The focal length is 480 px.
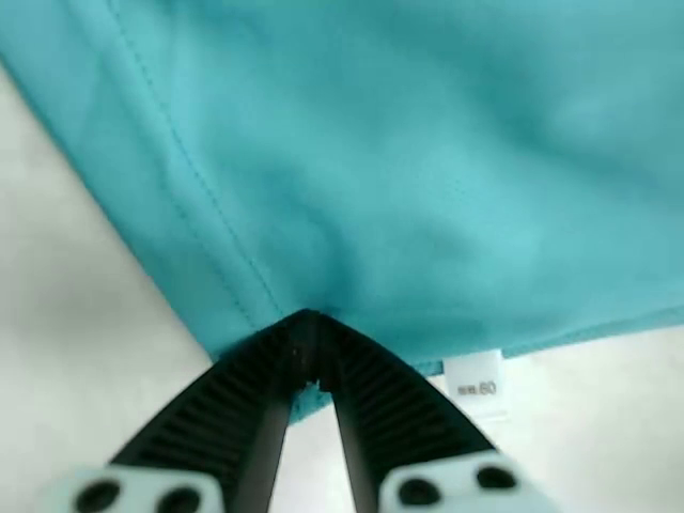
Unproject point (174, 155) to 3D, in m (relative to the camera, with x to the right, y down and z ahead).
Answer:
(-0.036, -0.022, 0.105)

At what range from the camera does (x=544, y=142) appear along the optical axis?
4.40 inches

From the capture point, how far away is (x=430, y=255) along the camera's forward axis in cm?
11.8

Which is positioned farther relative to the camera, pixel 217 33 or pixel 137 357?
pixel 137 357

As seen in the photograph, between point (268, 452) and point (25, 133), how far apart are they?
0.080 m

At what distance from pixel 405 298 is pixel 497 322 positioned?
24 millimetres

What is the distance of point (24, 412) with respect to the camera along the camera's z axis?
0.416 ft

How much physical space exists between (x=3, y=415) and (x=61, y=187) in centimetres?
6.9

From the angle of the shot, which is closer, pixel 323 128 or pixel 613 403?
pixel 323 128

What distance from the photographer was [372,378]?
0.334 ft

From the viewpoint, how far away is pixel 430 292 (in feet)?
0.398

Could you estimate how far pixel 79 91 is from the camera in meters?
0.097

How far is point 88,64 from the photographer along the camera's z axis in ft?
0.315

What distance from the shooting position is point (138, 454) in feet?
0.266

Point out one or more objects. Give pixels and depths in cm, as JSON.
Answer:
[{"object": "teal shirt", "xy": [429, 161], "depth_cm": 11.1}, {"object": "white label", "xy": [475, 384], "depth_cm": 12.5}]

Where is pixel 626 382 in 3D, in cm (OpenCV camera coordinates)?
(7.4, 3.3, 12.5)
